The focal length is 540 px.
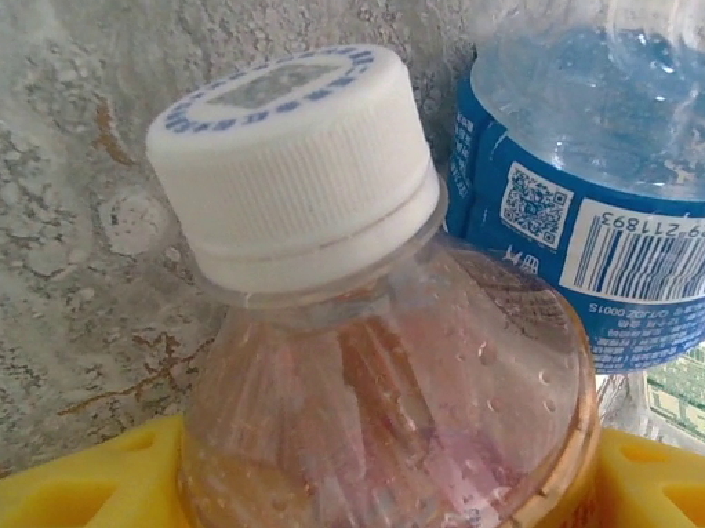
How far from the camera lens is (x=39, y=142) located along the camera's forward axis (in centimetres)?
7.7

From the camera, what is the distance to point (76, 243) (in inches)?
3.32

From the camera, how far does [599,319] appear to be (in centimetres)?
9.0

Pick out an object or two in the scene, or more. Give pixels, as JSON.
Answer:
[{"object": "blue-labelled bottle", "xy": [629, 184]}, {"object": "clear white-capped bottle", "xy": [353, 364]}]

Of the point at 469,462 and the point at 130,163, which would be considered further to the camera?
the point at 130,163

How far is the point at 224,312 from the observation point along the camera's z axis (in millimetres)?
103

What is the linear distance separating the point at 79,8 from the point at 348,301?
0.178 ft

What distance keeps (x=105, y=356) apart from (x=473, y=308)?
0.062m

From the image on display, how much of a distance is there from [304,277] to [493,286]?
0.028 m

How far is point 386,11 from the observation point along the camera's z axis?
0.103m

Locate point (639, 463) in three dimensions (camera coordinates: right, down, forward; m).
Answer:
(0.040, 0.028, 0.072)

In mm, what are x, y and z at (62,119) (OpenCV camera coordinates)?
(-41, -20, 78)

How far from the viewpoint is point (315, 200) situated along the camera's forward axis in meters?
0.062

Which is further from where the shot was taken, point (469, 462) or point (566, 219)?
point (566, 219)

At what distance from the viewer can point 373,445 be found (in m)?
0.063

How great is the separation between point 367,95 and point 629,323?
0.200 ft

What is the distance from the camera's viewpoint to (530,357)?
0.230 ft

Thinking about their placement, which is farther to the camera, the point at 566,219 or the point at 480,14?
the point at 480,14
